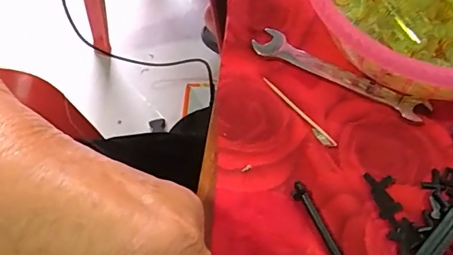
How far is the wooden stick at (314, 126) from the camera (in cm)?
26.6
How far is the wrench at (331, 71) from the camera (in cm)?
27.6
